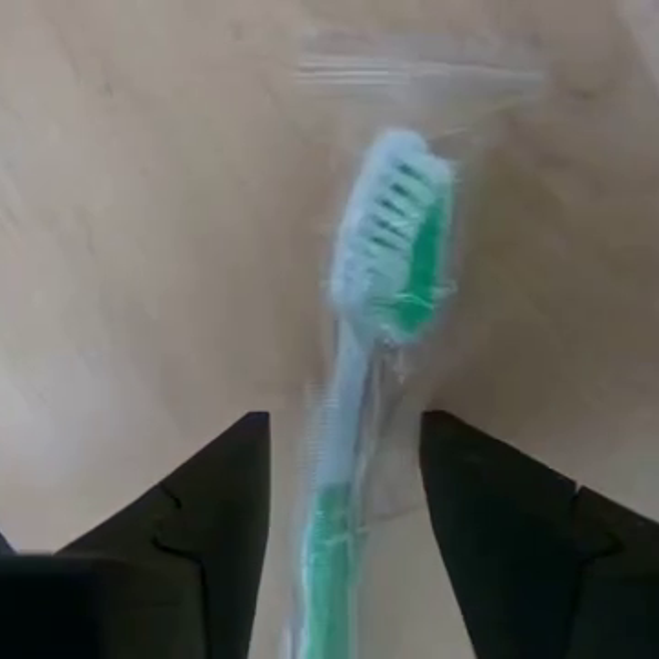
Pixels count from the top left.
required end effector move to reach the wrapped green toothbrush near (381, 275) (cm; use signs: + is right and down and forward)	(1, -3, 0)
